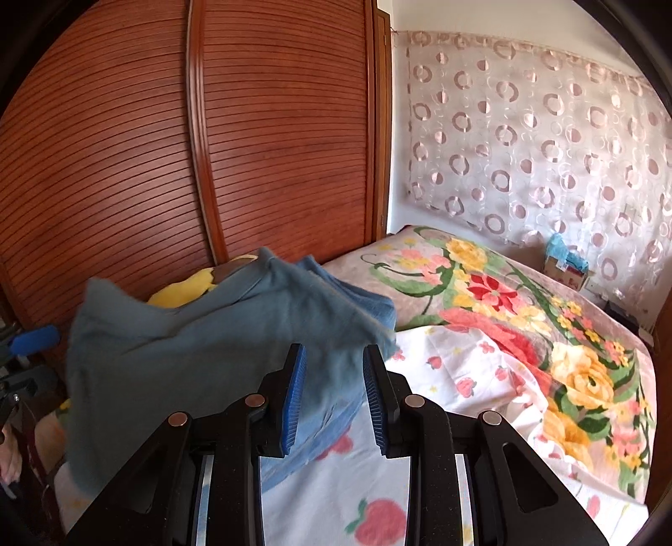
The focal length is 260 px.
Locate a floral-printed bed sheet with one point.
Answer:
(584, 376)

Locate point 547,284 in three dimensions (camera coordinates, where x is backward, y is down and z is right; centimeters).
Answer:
(-85.5, -0.8, 91.8)

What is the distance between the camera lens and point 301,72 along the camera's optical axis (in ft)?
2.219

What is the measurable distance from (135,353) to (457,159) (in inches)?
78.52

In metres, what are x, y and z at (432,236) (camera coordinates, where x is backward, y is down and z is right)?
(-1.165, -0.238, 0.461)

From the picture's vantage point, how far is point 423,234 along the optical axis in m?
1.183

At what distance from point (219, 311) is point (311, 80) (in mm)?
920

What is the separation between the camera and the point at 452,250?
1077mm

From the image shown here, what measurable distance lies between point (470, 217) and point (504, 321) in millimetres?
1219

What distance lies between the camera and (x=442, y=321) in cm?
75.3

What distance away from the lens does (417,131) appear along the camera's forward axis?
168.7cm

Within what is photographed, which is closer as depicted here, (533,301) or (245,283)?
(245,283)

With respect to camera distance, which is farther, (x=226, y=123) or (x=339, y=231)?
(x=339, y=231)

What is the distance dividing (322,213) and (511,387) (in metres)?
0.923

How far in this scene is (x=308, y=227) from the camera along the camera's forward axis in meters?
1.038

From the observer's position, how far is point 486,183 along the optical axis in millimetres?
1483

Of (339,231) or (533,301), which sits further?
(339,231)

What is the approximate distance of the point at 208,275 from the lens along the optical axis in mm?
574
